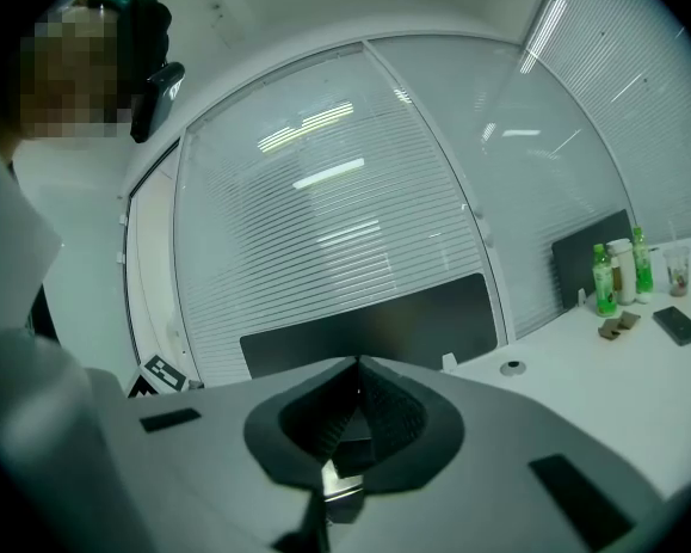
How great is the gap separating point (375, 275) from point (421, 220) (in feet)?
0.717

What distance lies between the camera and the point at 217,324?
633 millimetres

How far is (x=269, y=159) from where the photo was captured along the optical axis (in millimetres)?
620

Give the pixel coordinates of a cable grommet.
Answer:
(510, 369)

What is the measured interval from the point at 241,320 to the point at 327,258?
15.52 inches

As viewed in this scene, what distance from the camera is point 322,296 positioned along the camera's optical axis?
1.807 feet

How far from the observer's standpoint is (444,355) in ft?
1.453

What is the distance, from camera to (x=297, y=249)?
574mm

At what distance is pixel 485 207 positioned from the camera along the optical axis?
0.449m

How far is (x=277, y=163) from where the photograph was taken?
0.610 metres

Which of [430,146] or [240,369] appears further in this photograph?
[240,369]

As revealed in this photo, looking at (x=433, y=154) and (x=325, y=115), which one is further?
(x=325, y=115)

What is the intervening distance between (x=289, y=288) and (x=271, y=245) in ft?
0.535

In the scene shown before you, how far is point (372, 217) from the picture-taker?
528 millimetres

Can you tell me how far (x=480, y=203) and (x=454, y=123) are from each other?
0.338 metres

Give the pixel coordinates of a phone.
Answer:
(676, 323)

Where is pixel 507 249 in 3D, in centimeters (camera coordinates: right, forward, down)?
(50.1, 43.3, -8.2)

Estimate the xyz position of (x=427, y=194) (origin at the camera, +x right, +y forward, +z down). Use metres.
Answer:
(0.254, 0.494, -0.256)

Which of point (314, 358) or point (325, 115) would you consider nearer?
point (314, 358)
